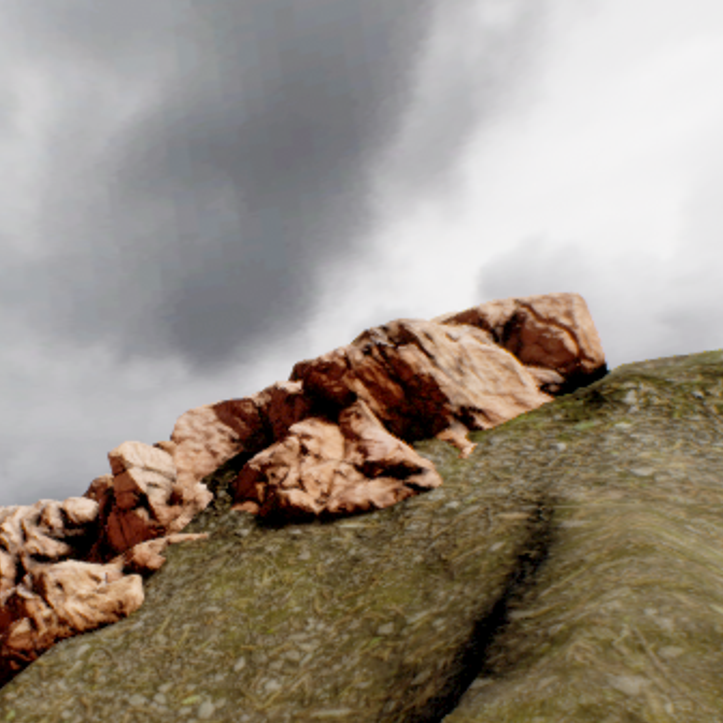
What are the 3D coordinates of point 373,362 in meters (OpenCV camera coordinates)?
(0.61, 0.47, 56.30)

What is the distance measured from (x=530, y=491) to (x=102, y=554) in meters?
34.1

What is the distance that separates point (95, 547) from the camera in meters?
54.9

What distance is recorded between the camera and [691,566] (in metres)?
22.1

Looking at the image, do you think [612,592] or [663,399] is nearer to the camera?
[612,592]

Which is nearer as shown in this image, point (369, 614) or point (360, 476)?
point (369, 614)

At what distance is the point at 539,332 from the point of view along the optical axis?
63.5 meters

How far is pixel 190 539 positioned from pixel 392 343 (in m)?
22.9

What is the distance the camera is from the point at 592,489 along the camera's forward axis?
38.3 meters

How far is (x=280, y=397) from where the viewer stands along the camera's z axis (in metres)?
58.3

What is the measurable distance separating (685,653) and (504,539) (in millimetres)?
17058

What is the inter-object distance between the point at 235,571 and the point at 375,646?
47.7 ft

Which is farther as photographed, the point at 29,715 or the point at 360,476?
the point at 360,476

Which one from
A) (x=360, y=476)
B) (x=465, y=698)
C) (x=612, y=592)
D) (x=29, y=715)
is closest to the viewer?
(x=465, y=698)

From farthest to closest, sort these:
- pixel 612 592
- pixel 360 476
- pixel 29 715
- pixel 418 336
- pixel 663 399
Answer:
1. pixel 418 336
2. pixel 663 399
3. pixel 360 476
4. pixel 29 715
5. pixel 612 592

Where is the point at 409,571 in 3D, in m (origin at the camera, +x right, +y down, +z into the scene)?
(2.41, 10.91, 35.03)

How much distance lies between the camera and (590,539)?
26790 millimetres

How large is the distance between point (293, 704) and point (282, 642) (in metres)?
5.50

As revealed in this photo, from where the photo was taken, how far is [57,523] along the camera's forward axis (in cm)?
5849

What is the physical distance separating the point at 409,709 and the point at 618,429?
31804 mm

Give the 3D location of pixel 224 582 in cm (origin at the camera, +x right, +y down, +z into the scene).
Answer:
(-814, 1326, 3900)

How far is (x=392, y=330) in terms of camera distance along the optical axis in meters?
58.6

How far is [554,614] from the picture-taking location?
68.4 feet
